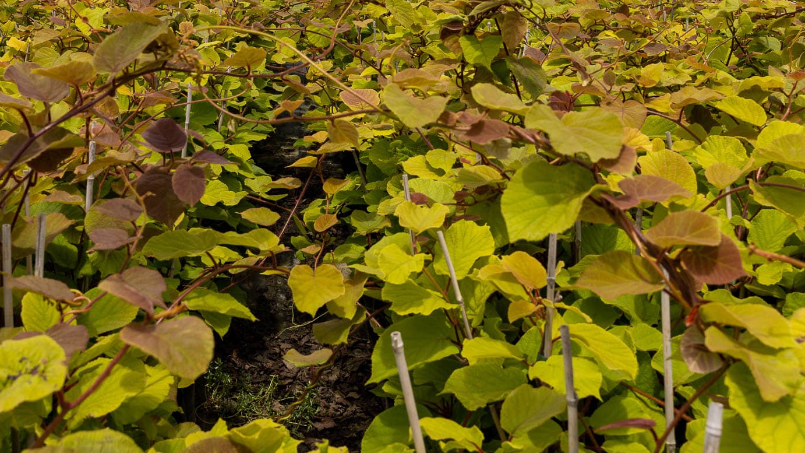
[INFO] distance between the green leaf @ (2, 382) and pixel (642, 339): 85 centimeters
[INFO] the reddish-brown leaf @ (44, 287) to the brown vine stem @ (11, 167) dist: 15 centimeters
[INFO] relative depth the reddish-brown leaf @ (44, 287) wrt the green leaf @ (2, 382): 14 centimeters
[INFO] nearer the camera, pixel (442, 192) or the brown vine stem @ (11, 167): the brown vine stem @ (11, 167)
